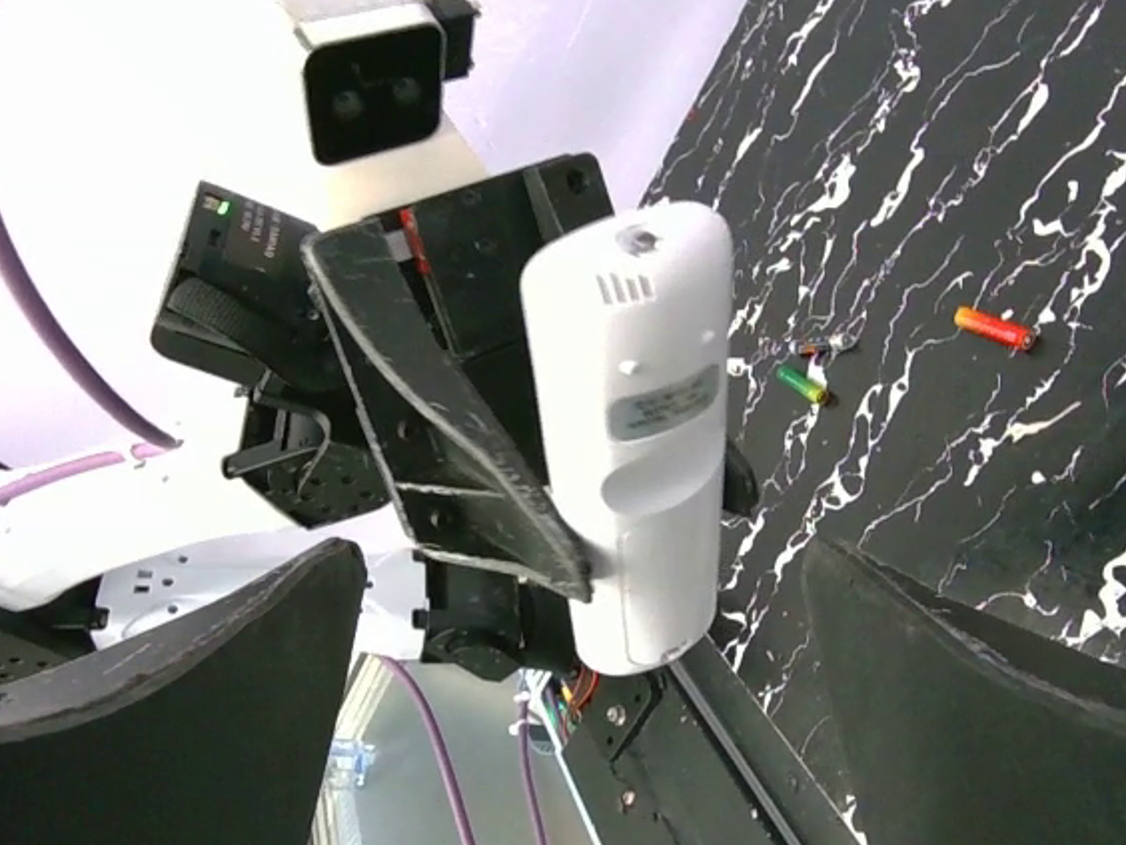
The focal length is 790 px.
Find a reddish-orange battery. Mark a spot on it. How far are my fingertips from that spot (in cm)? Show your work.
Where the fingertips would meet: pixel (581, 556), depth ≈ 14.9 cm
Reddish-orange battery: pixel (1011, 334), depth ≈ 38.9 cm
Ahead = object depth - fingertip depth = 38.9 - 14.9 = 24.0 cm
Right of the fingertips ≈ 21.2 cm
Down from the fingertips ≈ -7.9 cm
Total distance = √(ahead² + right² + down²) = √(24.0² + 21.2² + (-7.9)²) = 33.0 cm
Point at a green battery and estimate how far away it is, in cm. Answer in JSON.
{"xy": [789, 376], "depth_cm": 50.7}
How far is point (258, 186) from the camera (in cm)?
64.4
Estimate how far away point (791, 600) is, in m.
0.466
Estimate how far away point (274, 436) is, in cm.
35.4
